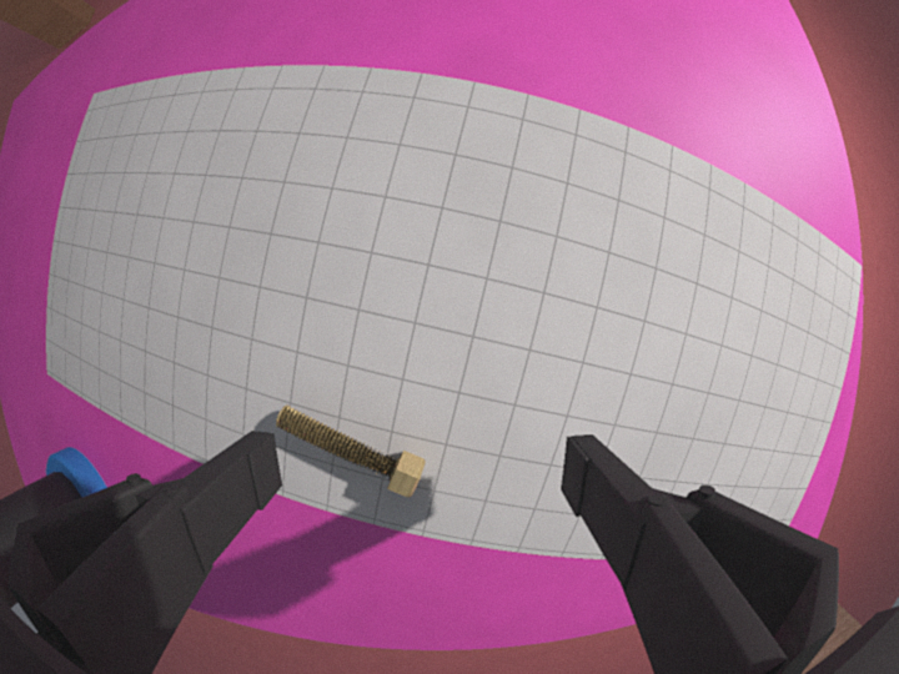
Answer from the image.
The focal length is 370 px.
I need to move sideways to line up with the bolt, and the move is 30 millimetres left.
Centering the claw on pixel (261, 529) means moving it 97 millimetres left and 73 millimetres down.
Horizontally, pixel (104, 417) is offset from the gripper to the left.
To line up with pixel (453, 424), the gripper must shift right.
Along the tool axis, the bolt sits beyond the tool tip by 32 millimetres.
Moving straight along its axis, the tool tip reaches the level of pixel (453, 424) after 44 millimetres.
